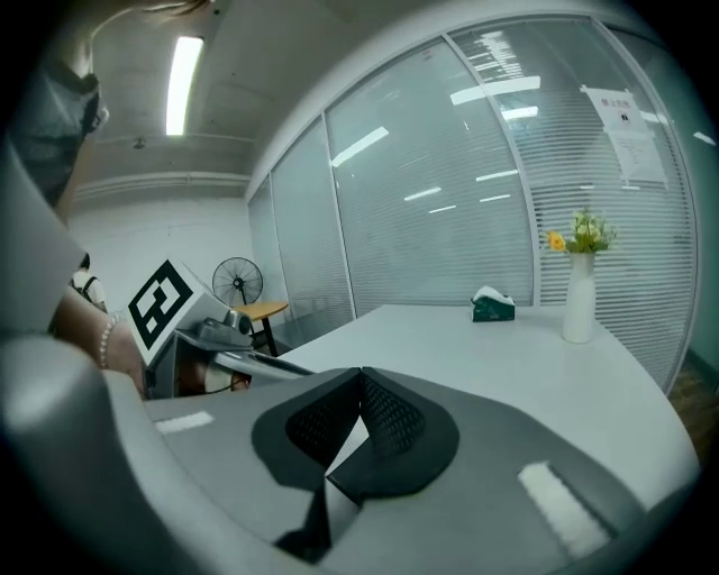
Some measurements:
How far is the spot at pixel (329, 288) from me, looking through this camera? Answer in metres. 1.38 meters
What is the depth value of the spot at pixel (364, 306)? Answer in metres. 1.18 meters
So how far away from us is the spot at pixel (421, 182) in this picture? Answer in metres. 0.76 meters
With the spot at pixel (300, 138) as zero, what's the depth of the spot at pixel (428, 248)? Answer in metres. -0.46 meters
